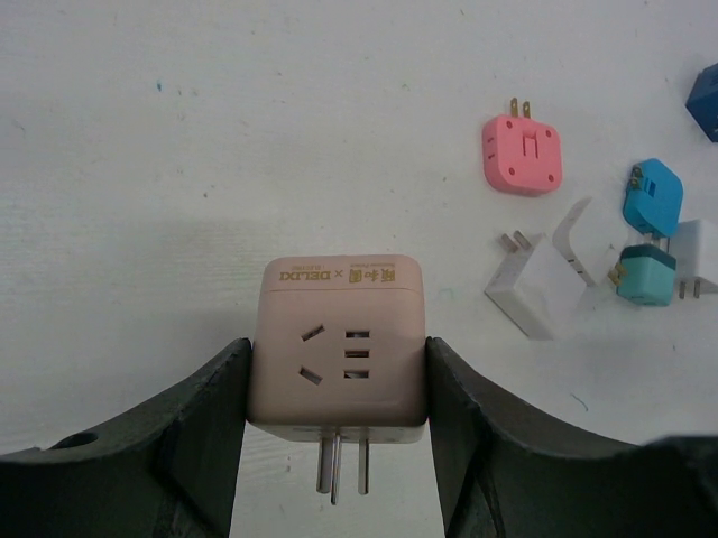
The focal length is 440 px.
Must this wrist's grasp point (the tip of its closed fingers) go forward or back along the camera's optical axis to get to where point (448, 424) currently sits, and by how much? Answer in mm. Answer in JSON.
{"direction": "back", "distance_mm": 44}

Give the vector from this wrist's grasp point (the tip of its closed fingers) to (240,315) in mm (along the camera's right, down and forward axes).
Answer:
(-61, -1, 92)

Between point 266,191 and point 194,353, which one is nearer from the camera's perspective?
point 194,353

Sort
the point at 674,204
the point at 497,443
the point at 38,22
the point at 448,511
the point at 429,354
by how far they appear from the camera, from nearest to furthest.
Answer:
the point at 497,443, the point at 448,511, the point at 429,354, the point at 38,22, the point at 674,204

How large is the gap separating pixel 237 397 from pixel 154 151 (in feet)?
0.548

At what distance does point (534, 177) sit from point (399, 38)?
140 mm

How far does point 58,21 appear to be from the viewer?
218mm

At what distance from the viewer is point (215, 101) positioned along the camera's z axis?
0.809 ft

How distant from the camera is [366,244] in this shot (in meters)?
0.278

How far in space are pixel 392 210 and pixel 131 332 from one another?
16.8 centimetres

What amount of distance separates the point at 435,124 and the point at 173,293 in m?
0.207

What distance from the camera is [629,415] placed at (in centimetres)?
36.8

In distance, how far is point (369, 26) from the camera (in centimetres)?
29.6

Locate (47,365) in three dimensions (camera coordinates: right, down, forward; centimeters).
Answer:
(-14.8, 4.3, 20.1)

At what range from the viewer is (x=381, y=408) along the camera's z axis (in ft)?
0.414

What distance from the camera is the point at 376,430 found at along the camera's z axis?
0.134 metres

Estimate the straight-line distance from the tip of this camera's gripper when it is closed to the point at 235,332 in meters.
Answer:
0.111

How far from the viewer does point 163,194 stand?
230 millimetres

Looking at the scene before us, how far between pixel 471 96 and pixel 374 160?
0.342 ft

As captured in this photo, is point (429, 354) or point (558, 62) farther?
point (558, 62)

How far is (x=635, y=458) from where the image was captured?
0.040 metres

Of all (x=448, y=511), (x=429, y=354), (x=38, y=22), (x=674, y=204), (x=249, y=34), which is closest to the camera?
(x=448, y=511)

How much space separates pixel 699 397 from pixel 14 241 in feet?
1.782

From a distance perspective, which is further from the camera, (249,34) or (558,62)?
(558,62)

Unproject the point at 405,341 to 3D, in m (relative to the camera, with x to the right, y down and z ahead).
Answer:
(0.012, 0.021, 0.134)

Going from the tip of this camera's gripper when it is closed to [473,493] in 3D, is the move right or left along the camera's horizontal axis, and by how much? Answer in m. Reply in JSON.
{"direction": "right", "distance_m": 0.029}

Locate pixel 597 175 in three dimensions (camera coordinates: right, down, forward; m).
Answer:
(0.203, -0.085, 0.381)
